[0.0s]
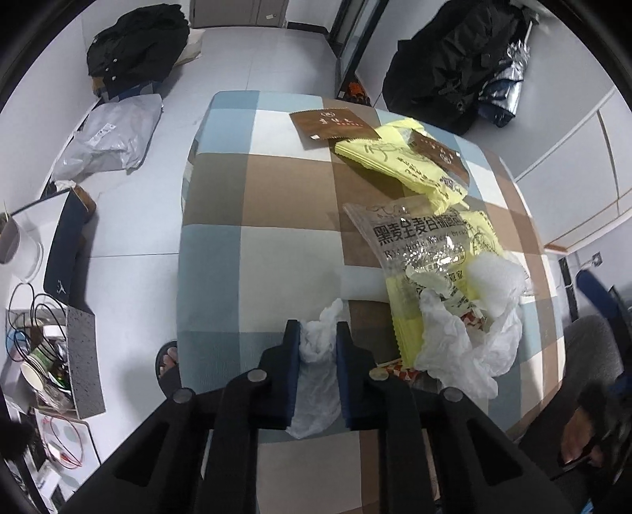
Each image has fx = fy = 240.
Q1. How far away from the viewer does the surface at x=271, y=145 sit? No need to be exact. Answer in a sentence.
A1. Looking through the camera, the surface at x=271, y=145 is about 16 cm away.

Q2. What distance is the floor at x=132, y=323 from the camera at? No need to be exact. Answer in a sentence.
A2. The floor at x=132, y=323 lies at roughly 44 cm from the camera.

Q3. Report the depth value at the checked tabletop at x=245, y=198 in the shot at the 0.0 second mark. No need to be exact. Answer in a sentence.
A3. The range from the camera to the checked tabletop at x=245, y=198 in the shot at the 0.0 second mark is 14 cm.

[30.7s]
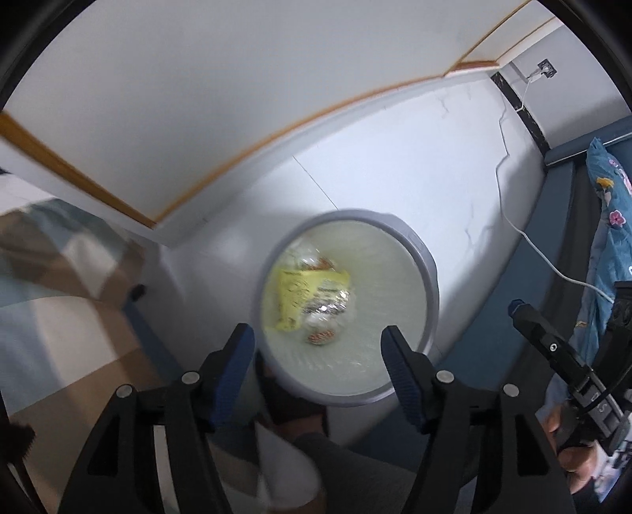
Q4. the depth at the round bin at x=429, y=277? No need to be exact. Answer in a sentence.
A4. The round bin at x=429, y=277 lies at roughly 26 cm from the camera.

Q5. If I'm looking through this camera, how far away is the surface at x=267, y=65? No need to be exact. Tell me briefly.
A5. The surface at x=267, y=65 is at a depth of 17 cm.

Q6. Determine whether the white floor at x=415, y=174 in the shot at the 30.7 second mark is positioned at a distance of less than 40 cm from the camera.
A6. No.

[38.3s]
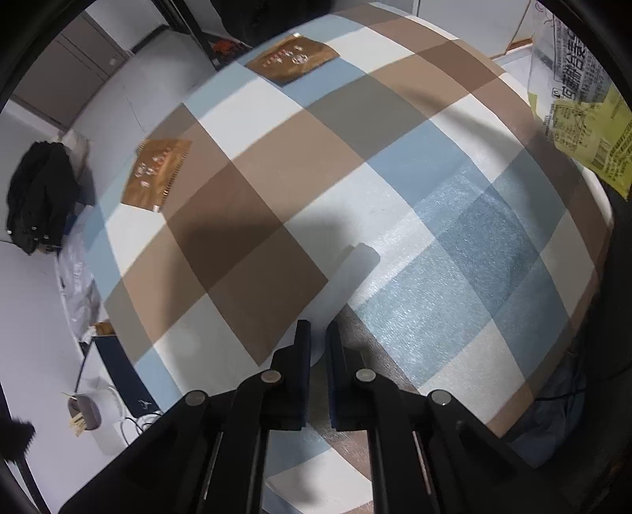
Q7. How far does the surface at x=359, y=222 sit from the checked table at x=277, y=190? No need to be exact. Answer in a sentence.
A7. The real-world distance between the checked table at x=277, y=190 and the surface at x=359, y=222 is approximately 6 cm.

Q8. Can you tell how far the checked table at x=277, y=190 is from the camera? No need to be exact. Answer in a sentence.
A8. The checked table at x=277, y=190 appears at a camera distance of 15 cm.

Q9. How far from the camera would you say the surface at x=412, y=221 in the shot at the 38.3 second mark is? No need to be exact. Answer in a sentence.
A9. Looking through the camera, the surface at x=412, y=221 in the shot at the 38.3 second mark is about 14 cm away.

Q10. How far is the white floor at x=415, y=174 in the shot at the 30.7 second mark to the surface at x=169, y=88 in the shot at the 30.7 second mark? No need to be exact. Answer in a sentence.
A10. The distance separating the white floor at x=415, y=174 in the shot at the 30.7 second mark and the surface at x=169, y=88 in the shot at the 30.7 second mark is roughly 52 cm.

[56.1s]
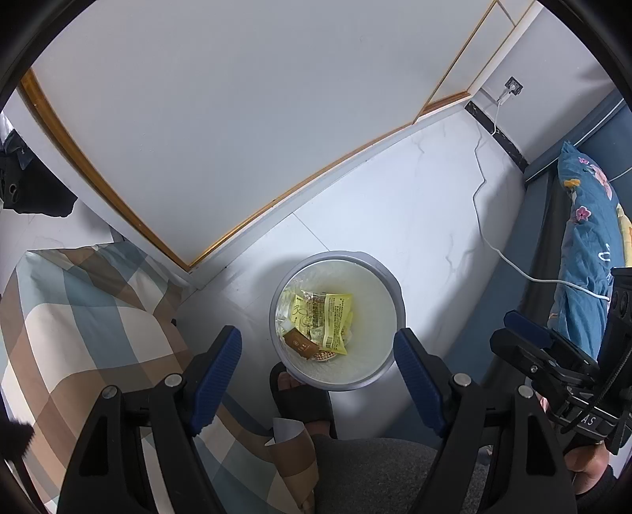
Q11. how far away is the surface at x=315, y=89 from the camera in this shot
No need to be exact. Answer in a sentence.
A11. Relative to the camera, the surface at x=315, y=89 sits at a depth of 26 cm.

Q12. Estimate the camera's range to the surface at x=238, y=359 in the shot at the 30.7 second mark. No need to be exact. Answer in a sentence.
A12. The distance between the camera and the surface at x=238, y=359 in the shot at the 30.7 second mark comes out to 9 cm.

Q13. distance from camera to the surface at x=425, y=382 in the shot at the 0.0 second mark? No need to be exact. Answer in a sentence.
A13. Seen from the camera, the surface at x=425, y=382 in the shot at the 0.0 second mark lies at a depth of 12 cm.

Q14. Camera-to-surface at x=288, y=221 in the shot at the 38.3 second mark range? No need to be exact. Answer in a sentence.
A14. The surface at x=288, y=221 in the shot at the 38.3 second mark is at a depth of 15 cm.

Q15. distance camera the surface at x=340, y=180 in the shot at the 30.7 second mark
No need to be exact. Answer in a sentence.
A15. The surface at x=340, y=180 in the shot at the 30.7 second mark sits 47 cm from the camera.

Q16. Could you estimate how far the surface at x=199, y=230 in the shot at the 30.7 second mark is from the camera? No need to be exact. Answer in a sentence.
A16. From the lens, the surface at x=199, y=230 in the shot at the 30.7 second mark is about 41 cm away.

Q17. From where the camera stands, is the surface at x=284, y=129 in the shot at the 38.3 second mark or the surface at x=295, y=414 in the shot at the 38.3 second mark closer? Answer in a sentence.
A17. For the surface at x=284, y=129 in the shot at the 38.3 second mark versus the surface at x=295, y=414 in the shot at the 38.3 second mark, closer to the camera is the surface at x=295, y=414 in the shot at the 38.3 second mark.

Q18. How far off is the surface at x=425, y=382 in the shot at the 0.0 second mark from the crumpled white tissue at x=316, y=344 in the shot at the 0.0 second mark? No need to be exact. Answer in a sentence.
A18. The distance of the crumpled white tissue at x=316, y=344 in the shot at the 0.0 second mark from the surface at x=425, y=382 in the shot at the 0.0 second mark is about 8 cm.

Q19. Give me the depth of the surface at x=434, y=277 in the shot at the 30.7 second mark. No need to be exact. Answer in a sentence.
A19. The distance between the lens and the surface at x=434, y=277 in the shot at the 30.7 second mark is 26 cm.

